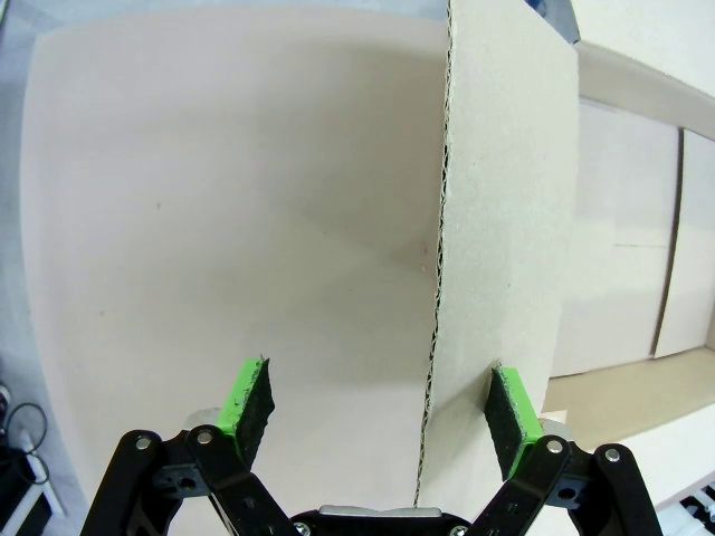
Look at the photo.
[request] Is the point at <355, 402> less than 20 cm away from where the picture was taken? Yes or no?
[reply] no
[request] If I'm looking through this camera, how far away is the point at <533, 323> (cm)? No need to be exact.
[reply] Looks like 16 cm.
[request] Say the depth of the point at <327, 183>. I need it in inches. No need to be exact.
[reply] Approximately 11 in.
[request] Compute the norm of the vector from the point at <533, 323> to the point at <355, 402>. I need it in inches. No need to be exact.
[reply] Straight line: 8 in.
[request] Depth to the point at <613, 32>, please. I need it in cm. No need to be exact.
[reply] Close to 16 cm.
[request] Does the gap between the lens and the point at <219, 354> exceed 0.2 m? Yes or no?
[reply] yes
